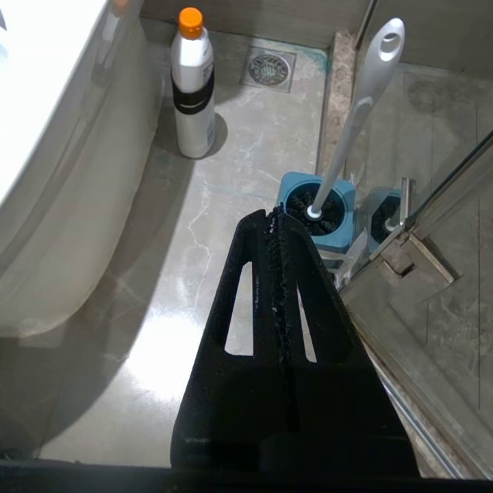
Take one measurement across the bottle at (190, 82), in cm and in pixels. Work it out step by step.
True size ≈ 6.4 cm
Edge pixels: (172, 83), (214, 82)
Apparent size = √((214 − 172)² + (83 − 82)²) = 42 px
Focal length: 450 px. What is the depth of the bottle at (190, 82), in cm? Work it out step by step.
Depth = focal length × true size ÷ apparent size = 450 × 6.4 ÷ 42 = 68.6 cm
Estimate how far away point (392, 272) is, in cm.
45.4
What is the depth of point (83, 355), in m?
0.665
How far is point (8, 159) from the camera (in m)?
0.336
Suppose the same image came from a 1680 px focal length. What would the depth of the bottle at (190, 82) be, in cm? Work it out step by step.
Depth = focal length × true size ÷ apparent size = 1680 × 6.4 ÷ 42 = 256.0 cm
